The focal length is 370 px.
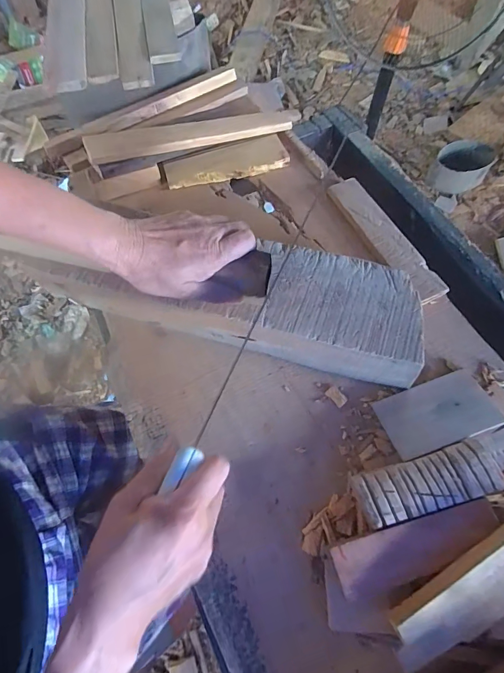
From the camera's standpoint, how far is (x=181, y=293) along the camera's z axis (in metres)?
0.334

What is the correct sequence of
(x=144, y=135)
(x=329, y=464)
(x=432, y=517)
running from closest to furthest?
(x=432, y=517) → (x=329, y=464) → (x=144, y=135)

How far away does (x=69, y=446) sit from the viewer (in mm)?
491

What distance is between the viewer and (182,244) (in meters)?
0.322

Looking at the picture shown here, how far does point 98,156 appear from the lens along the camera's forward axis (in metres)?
0.505

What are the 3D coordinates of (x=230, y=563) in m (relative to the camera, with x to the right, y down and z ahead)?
(-0.020, 0.217, 0.353)

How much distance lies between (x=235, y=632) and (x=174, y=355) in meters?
0.280

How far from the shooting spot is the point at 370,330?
361mm

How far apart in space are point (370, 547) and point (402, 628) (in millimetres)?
58

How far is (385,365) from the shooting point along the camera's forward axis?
36.5 cm

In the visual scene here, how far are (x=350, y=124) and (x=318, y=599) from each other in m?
0.689

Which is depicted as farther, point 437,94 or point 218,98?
point 437,94

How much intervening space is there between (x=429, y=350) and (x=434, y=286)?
0.083 m

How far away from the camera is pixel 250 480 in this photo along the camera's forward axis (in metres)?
0.388

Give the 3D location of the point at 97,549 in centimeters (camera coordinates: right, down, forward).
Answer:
(-10.0, 13.8, 23.9)

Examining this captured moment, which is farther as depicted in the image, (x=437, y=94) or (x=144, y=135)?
(x=437, y=94)

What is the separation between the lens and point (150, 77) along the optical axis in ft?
1.586

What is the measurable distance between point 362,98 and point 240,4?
904 millimetres

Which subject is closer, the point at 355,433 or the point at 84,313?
the point at 355,433

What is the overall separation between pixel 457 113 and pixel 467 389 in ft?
5.631

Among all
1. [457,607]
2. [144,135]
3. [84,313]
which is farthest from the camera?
[84,313]

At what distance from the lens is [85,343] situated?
1.290 meters

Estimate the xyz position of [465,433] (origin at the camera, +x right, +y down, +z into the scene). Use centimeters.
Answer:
(21.8, 9.9, 37.6)
